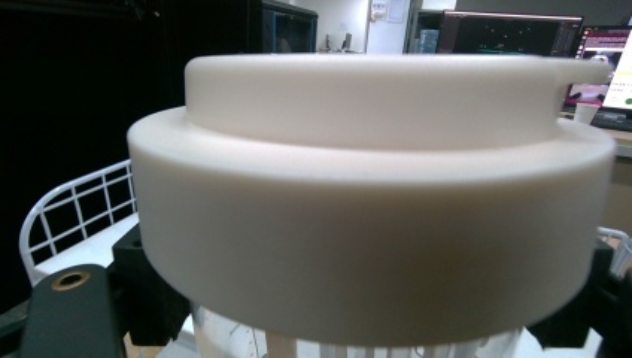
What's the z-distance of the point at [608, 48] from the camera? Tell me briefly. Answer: Approximately 4.8 feet.
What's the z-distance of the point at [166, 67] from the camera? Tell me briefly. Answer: Approximately 4.1 feet.
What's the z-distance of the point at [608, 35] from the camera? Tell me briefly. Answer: Approximately 4.7 feet.
